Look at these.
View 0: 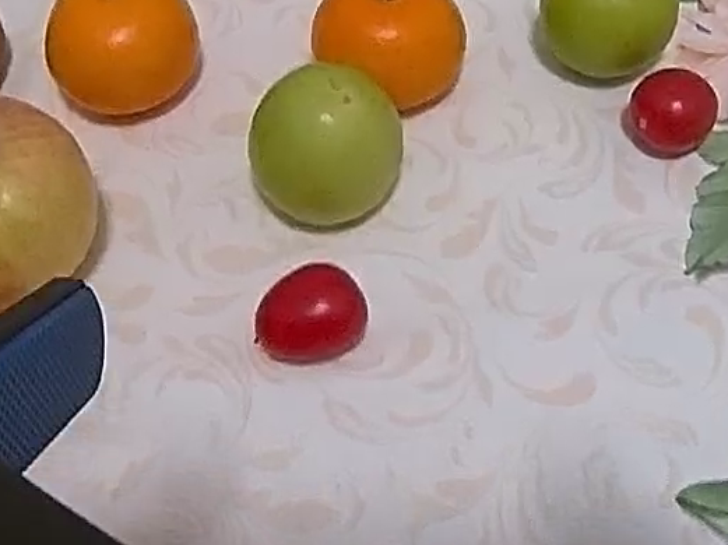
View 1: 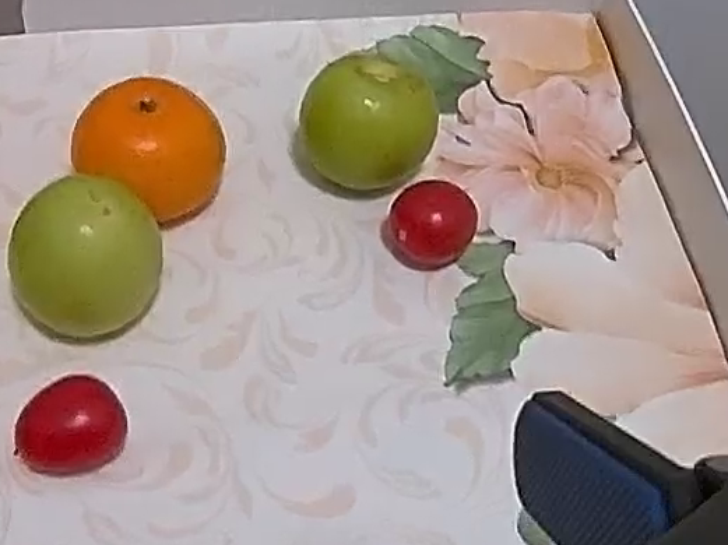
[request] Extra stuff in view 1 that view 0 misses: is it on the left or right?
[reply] Right
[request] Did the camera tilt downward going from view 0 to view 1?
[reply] No
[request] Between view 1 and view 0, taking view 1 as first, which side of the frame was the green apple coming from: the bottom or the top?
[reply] The bottom
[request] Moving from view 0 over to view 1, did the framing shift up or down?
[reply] Up
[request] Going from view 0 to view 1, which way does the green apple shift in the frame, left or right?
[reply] Left
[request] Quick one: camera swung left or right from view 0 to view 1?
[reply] Right
